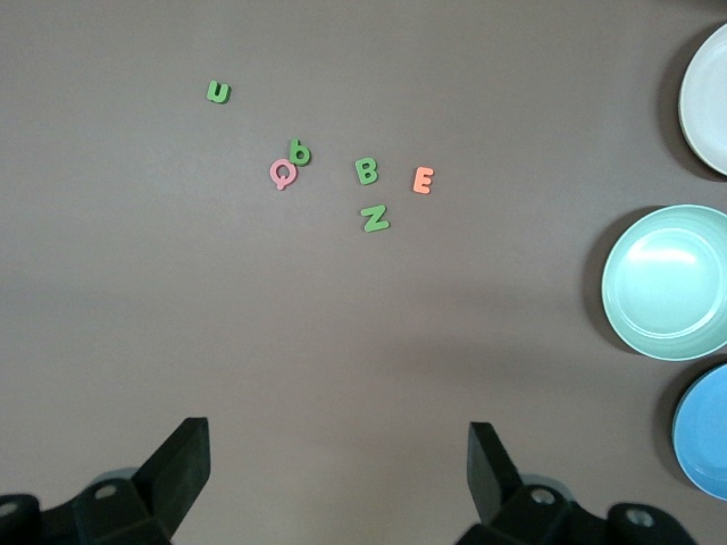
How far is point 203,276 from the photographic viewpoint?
22.91 inches

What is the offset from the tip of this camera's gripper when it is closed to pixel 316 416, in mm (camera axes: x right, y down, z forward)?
(-59, 127, 434)

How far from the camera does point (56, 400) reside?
603mm

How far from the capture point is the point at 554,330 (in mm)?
580

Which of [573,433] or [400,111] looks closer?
[400,111]

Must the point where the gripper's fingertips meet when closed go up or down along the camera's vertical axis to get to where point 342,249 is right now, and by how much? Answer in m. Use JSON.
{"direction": "up", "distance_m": 0.099}

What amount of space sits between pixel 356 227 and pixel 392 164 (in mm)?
93

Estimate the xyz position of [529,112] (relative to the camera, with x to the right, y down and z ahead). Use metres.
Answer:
(0.205, -0.208, 0.553)

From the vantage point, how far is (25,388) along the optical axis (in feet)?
1.977

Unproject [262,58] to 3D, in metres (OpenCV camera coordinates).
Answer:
(-0.132, -0.277, 0.553)

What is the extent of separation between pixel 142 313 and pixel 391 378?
34.5cm

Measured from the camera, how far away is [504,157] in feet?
1.834

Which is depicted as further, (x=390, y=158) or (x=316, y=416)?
(x=316, y=416)

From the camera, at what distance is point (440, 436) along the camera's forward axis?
0.598m

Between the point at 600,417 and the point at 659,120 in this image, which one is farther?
the point at 600,417

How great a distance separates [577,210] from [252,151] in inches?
16.72

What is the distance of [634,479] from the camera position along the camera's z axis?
599 millimetres

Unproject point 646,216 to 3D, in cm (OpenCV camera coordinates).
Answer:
(34.5, -7.5, 53.8)

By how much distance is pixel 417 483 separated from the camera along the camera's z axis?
23.84 inches

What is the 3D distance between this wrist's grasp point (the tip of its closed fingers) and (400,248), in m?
0.424

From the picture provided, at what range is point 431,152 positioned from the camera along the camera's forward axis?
1.838 ft

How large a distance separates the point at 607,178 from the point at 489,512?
1.800ft

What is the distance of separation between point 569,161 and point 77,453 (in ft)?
2.537

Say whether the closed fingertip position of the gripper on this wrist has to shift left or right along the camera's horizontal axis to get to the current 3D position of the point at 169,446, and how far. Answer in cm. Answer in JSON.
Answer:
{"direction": "left", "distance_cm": 4.7}

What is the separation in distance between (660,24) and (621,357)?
0.421 metres
